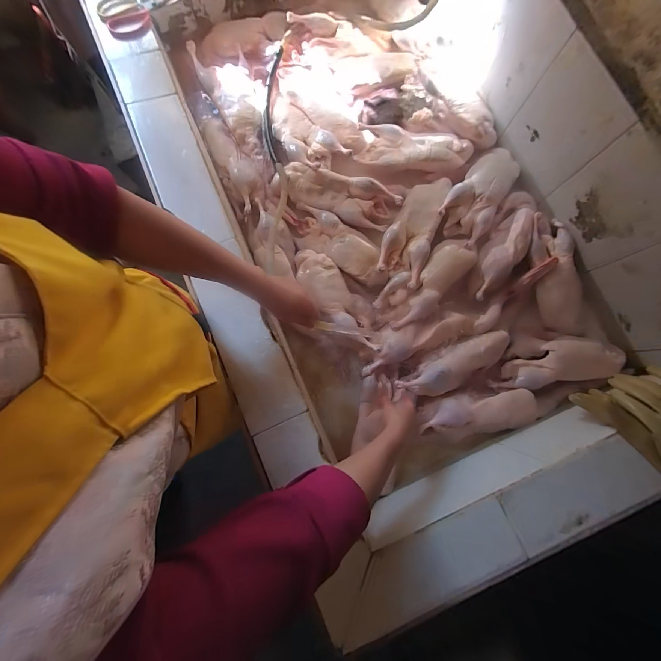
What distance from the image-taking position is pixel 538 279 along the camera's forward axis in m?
0.67

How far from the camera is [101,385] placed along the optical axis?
18.6cm

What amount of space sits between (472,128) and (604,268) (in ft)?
1.46

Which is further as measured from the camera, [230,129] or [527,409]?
[230,129]

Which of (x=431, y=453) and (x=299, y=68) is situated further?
(x=299, y=68)

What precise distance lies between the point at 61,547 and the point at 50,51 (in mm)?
1938

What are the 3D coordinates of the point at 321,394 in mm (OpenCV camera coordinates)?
(-21, 147, 669)

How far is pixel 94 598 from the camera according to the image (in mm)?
128

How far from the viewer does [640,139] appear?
1.627ft

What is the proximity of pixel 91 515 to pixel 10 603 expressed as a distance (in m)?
0.04

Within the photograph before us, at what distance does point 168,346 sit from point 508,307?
702 millimetres

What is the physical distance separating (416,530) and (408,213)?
2.122ft

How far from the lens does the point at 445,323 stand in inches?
25.30

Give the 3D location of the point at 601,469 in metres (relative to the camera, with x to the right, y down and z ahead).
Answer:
(0.417, 0.214, 0.450)

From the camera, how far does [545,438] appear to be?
21.59 inches

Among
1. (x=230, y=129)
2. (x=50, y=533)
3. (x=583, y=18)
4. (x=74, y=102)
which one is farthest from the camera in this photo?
(x=74, y=102)

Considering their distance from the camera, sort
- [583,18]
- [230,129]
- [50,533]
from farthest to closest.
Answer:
[230,129], [583,18], [50,533]

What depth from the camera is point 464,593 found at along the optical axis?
43.0 cm

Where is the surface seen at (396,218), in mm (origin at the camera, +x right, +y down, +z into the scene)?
(160, -274, 713)

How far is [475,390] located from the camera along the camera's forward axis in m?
0.65

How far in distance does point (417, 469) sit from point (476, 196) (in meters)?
0.65

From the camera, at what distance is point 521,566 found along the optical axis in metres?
0.43

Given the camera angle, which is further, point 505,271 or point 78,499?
point 505,271
